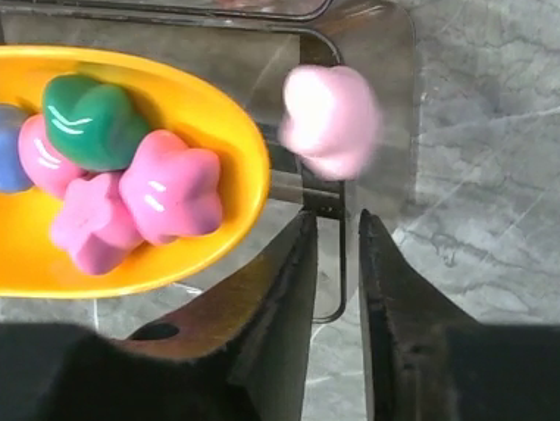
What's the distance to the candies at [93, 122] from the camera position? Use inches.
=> 4.9
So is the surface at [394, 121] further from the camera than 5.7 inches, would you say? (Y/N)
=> Y
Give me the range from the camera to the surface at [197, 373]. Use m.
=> 0.047
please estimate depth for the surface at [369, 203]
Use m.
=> 0.204
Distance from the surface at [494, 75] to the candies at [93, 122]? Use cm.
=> 11.3
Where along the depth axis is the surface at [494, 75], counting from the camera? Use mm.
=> 166
